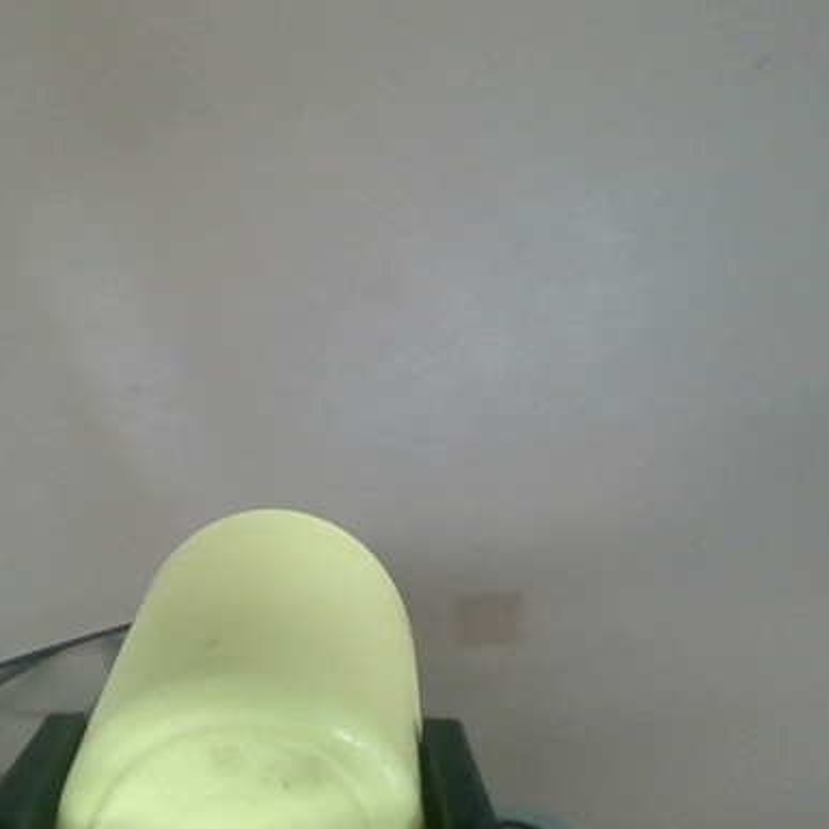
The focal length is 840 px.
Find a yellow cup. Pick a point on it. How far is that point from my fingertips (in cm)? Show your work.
Where the fingertips would meet: at (259, 756), depth ~ 16.4 cm
Yellow cup: at (245, 817), depth ~ 11.8 cm
Ahead = object depth - fingertip depth = 11.8 - 16.4 = -4.6 cm
Right of the fingertips ~ 0.1 cm
Down from the fingertips ~ -0.8 cm
Distance = sqrt(ahead**2 + right**2 + down**2) = sqrt((-4.6)**2 + 0.1**2 + (-0.8)**2) = 4.7 cm
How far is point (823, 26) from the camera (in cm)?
36.9
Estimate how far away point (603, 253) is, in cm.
38.2
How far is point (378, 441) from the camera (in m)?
0.40
